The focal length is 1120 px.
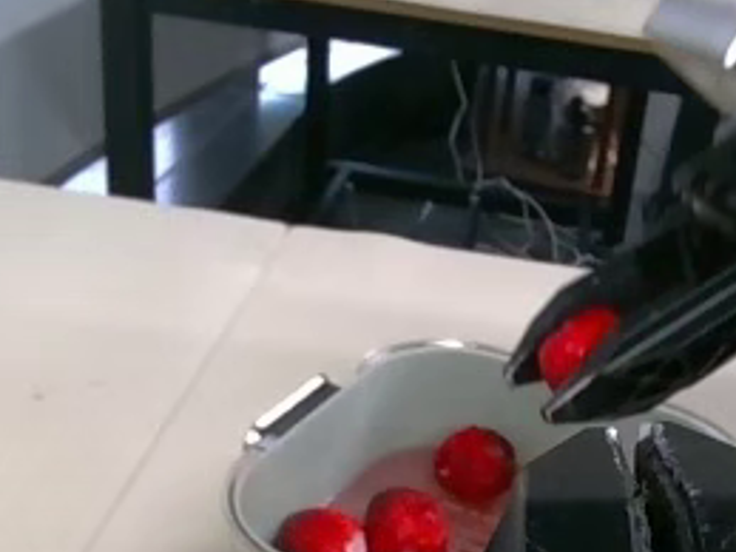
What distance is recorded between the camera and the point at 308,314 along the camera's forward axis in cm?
61.1

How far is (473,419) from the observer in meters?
0.43

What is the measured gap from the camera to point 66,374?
536 mm

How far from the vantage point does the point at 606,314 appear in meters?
0.32

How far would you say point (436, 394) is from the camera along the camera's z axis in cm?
42.5

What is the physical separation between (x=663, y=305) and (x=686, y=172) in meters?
0.04

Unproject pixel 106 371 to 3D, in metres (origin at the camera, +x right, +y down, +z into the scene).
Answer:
(-0.119, 0.046, 0.541)

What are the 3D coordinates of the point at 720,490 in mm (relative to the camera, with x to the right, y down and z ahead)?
(24, 15, 75)

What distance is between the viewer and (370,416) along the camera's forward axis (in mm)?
412

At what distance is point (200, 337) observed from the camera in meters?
0.58

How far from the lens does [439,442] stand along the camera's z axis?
0.43m

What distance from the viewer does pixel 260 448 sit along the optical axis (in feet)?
1.17

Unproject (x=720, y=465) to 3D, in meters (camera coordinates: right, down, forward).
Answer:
(0.026, 0.014, 0.078)

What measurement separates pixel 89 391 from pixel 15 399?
1.22 inches
